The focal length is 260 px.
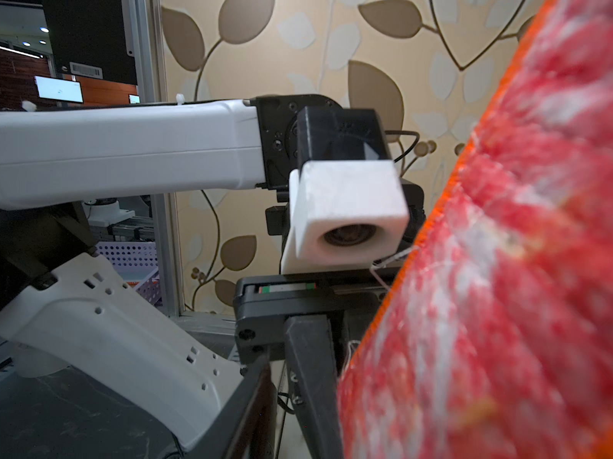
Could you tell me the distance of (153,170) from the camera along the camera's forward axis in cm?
19.6

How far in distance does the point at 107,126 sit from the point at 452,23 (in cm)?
53.1

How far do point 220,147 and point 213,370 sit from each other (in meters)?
0.22

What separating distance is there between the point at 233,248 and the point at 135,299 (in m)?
0.34

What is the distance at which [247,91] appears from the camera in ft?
1.65

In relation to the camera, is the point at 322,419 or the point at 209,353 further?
the point at 209,353

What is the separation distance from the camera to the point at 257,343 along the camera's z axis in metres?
0.13

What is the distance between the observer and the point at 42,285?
0.711 feet

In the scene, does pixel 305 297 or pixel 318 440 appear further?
pixel 305 297

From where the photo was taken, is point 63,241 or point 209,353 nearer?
point 63,241

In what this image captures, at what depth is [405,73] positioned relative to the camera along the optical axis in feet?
1.49

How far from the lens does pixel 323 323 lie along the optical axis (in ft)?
0.40

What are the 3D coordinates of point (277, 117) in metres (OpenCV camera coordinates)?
(-0.020, -0.076, 0.189)

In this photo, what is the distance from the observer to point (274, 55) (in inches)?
18.82

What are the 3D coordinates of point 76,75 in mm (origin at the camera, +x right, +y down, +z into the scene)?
(-536, -337, 643)

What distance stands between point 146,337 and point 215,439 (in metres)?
0.24

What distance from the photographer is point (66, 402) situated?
1.457 feet
